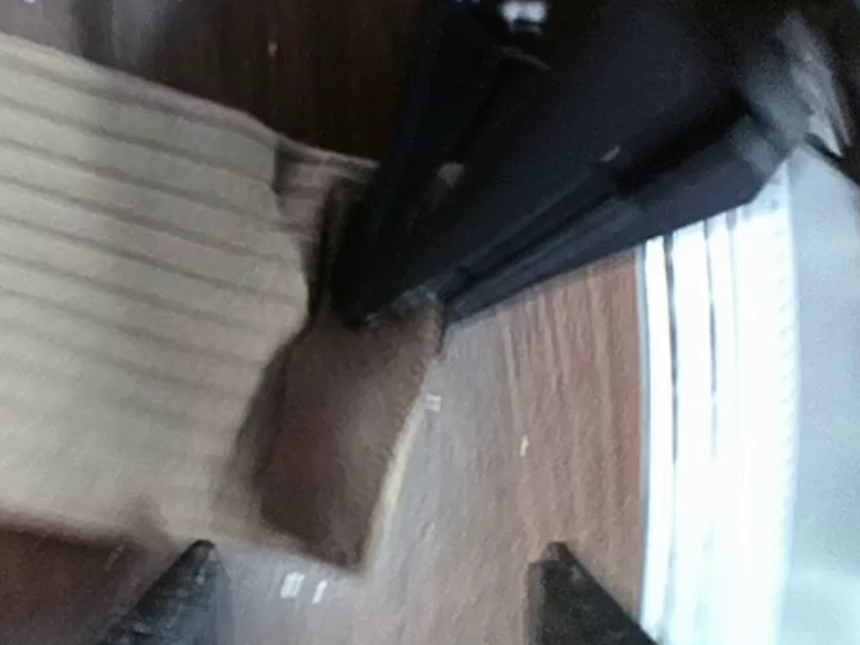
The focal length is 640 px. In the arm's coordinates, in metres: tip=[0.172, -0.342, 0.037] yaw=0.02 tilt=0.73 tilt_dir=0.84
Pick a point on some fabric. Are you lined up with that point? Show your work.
Fabric: pixel (36, 264)
Where the gripper would land if lowered vertically: (313, 531)
Gap right in the picture: about -0.050 m
Gap up in the picture: about 0.050 m
Picture right, in the arm's axes = (cos(yaw), sin(yaw)) = (cos(0.02), sin(0.02)) = (1.000, 0.020)
Picture up, in the arm's axes = (-sin(yaw), cos(yaw)) = (-0.020, 1.000)
Move = gap right * picture right + gap up * picture up = -0.050 * (1.000, 0.020) + 0.050 * (-0.020, 1.000) = (-0.051, 0.049) m
Target = tip + move = (0.172, -0.342) + (-0.051, 0.049) = (0.121, -0.293) m
Length of the move = sqrt((-0.051)^2 + 0.049^2) = 0.071 m
Lined up (within 0.02 m)? 0.071 >= 0.02, so no
